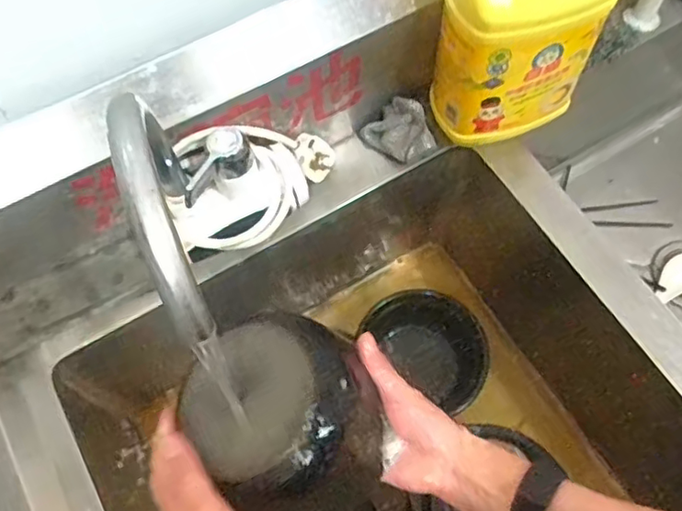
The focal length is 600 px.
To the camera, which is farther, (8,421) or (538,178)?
(538,178)

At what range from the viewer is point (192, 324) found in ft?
1.104

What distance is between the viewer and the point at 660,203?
1.026 meters

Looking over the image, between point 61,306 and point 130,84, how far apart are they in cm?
22.5

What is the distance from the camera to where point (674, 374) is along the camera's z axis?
56.6cm

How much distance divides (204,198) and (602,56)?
1.732 feet

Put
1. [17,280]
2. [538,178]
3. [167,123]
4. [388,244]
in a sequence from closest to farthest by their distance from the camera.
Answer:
[167,123], [17,280], [538,178], [388,244]

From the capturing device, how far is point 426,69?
65.2 centimetres

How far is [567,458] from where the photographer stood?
794mm

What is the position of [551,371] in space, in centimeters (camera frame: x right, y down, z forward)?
(29.1, 16.0, 82.3)

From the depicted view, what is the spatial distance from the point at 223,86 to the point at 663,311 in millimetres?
470

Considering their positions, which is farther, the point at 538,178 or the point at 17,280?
the point at 538,178

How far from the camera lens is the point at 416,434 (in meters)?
0.447

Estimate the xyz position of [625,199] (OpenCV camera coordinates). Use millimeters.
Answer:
(496, -97, 1040)

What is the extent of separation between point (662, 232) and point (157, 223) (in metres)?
0.943

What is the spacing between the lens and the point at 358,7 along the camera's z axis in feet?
1.791

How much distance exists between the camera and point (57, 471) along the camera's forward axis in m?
0.531

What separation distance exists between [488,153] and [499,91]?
9.5 centimetres

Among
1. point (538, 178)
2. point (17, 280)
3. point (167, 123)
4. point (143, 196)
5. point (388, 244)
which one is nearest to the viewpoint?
point (143, 196)

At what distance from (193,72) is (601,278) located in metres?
0.439

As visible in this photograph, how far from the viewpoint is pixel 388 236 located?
2.916 ft

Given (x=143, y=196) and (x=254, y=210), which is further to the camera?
(x=254, y=210)

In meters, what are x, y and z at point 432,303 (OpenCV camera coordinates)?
(0.121, 0.064, 0.789)
